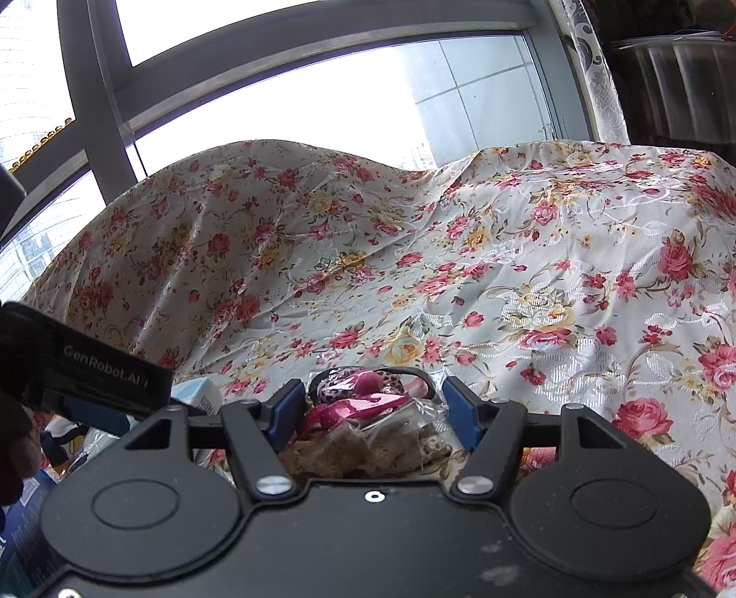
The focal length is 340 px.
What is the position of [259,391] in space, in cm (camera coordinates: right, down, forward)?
(-8.1, 6.1, 21.9)

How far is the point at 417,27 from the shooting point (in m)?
0.593

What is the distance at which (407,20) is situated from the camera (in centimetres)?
54.9

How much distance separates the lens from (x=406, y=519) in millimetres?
48

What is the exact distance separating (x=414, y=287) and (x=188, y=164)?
1.011 feet

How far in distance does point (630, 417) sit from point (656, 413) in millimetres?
12

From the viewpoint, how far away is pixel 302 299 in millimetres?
321

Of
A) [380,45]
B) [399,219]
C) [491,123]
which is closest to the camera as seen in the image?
[399,219]

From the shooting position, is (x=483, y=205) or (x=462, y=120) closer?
(x=483, y=205)

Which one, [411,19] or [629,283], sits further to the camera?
[411,19]

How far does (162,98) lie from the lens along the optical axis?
16.70 inches

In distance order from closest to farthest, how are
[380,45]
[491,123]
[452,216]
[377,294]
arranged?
[377,294]
[452,216]
[380,45]
[491,123]

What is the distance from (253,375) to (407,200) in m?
0.282

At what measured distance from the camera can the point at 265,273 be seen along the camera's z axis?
1.103 feet

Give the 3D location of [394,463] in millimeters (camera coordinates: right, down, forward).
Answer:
(6, 56, 109)

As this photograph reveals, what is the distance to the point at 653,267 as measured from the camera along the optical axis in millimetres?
143

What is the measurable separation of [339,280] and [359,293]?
0.040 meters

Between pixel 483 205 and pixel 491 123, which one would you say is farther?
pixel 491 123

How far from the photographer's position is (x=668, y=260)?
0.137 metres

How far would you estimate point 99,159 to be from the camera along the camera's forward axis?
0.370 m

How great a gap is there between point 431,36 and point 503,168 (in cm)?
64.7

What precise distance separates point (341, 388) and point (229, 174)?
32.8 cm

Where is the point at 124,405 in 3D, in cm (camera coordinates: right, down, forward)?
(-9.5, 3.9, 9.9)
